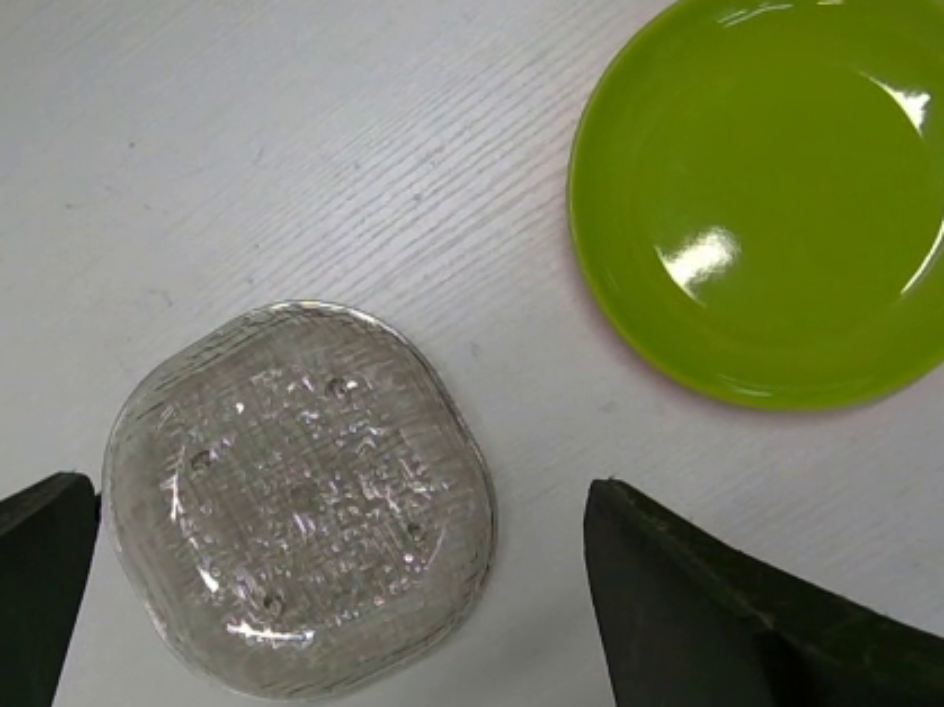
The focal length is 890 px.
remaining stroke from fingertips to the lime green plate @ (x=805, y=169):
17.8 centimeters
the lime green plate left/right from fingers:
15.9 centimeters right
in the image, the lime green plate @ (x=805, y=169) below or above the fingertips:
above
